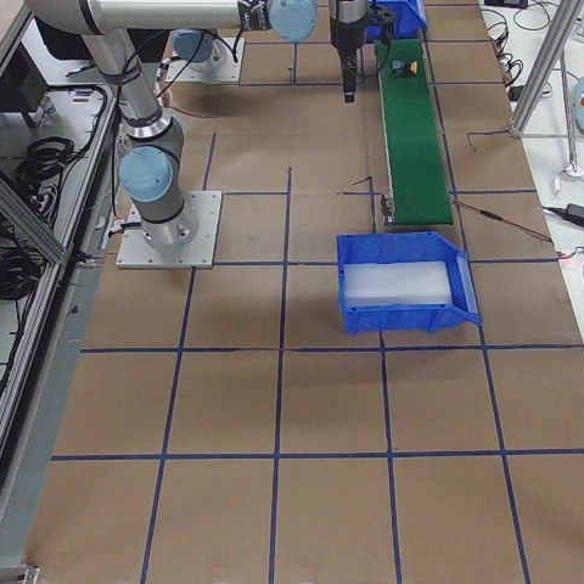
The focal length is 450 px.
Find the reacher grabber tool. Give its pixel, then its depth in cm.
(572, 169), 142.5 cm
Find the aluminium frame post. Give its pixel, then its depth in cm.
(560, 28), 110.8 cm
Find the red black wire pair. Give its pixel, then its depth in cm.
(488, 214), 125.4 cm
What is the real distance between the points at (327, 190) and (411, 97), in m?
0.418
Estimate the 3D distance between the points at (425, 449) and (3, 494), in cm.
162.8
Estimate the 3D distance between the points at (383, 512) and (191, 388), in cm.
49.0
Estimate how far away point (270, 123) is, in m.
1.446
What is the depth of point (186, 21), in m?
0.726
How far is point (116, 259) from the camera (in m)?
1.183
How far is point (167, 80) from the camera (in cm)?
151.3
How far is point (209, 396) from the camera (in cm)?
101.1
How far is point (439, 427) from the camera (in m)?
0.972
